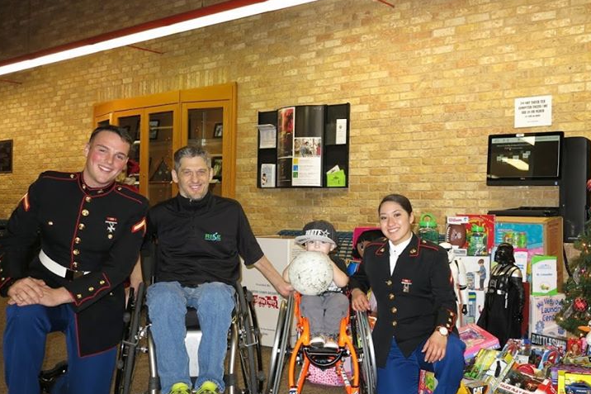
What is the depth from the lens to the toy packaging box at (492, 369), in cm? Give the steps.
Edge pixels: (464, 376), (513, 358)
Actual size parallel to the image plane ≈ 29.1 cm
Size in pixels = √((513 − 464)² + (376 − 358)²) = 52 px
Focal length ≈ 630 px
Distance from the camera = focal length × actual size / size in pixels = 630 × 29.1 / 52 = 352.6 cm
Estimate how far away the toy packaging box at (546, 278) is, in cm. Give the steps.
Edge pixels: (544, 255), (544, 295)
Actual size parallel to the image plane ≈ 29.5 cm
Size in pixels = 295 − 255 = 40 px
Distance from the camera = focal length × actual size / size in pixels = 630 × 29.5 / 40 = 464.6 cm
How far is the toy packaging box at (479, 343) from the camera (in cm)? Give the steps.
Edge pixels: (464, 353), (498, 340)
Actual size parallel to the image plane ≈ 22.6 cm
Size in pixels = √((498 − 464)² + (353 − 340)²) = 36 px
Distance from the camera = focal length × actual size / size in pixels = 630 × 22.6 / 36 = 395.5 cm
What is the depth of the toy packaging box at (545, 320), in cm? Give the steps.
Edge pixels: (561, 293), (561, 341)
Actual size parallel to the image plane ≈ 35.2 cm
Size in pixels = 341 − 293 = 48 px
Distance from the camera = focal length × actual size / size in pixels = 630 × 35.2 / 48 = 462.0 cm
